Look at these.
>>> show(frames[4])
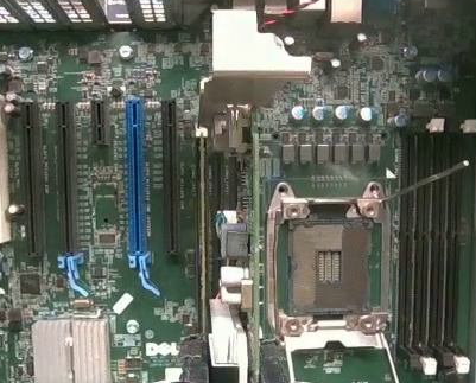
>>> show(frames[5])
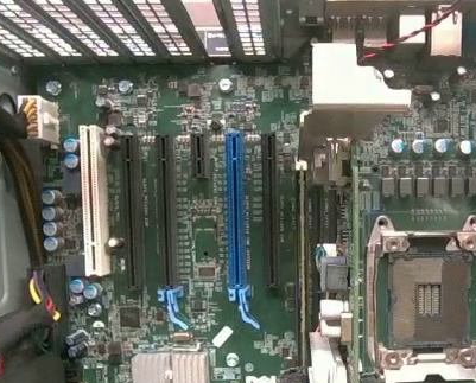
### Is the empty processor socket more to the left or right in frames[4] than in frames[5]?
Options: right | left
left

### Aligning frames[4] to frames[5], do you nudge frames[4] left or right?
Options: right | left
right

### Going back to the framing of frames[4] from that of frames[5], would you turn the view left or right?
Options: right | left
right

